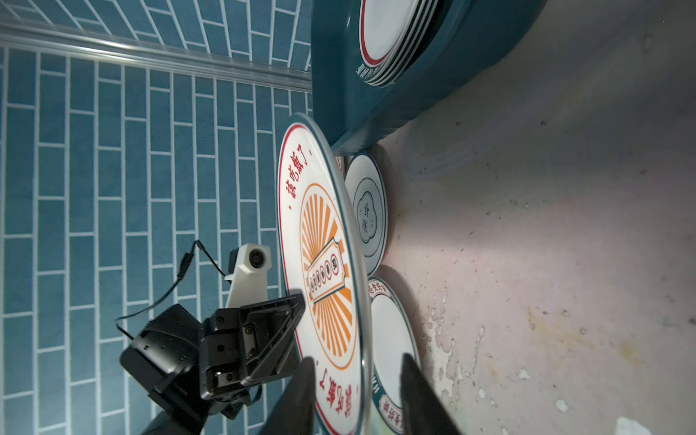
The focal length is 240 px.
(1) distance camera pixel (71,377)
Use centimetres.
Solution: About 44.1 centimetres from the camera.
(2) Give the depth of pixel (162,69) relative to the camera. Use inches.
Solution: Its depth is about 20.3 inches.
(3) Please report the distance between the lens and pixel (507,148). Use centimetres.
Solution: The depth is 17.4 centimetres.
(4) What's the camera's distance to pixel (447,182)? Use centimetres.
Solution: The camera is 23.0 centimetres from pixel (447,182).
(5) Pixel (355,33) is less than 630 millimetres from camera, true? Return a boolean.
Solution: True
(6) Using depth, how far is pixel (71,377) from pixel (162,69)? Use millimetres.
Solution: Around 580 millimetres, point to point.
